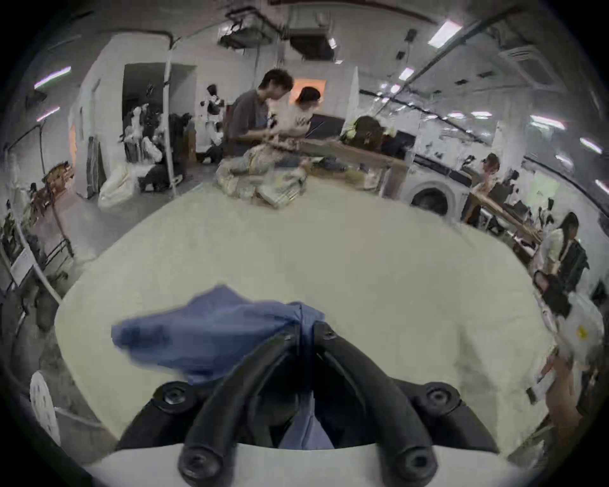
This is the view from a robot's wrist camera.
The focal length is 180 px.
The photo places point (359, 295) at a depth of 37.1 cm.
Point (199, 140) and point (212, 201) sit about 395.6 cm from each other.
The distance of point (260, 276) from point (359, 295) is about 21.7 cm.
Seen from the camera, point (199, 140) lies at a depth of 317.5 cm.
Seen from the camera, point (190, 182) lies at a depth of 217.2 cm.
